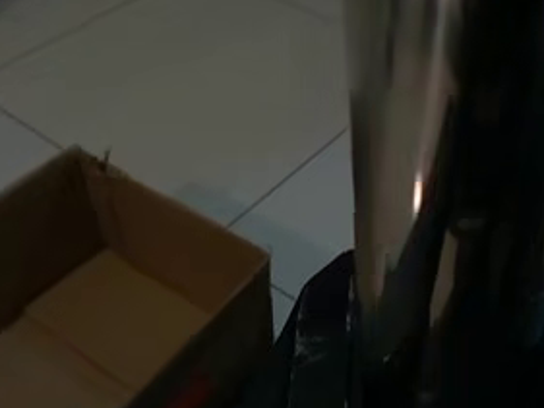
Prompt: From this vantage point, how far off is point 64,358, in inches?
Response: The depth is 35.6 in.

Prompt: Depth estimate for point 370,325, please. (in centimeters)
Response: It's 7.6 cm away.

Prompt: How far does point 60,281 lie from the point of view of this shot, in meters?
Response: About 0.977 m from the camera.

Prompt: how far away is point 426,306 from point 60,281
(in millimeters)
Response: It comes to 947 mm.

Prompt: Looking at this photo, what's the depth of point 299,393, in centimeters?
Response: It's roughly 7.3 cm from the lens.

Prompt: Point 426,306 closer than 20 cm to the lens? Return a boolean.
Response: true

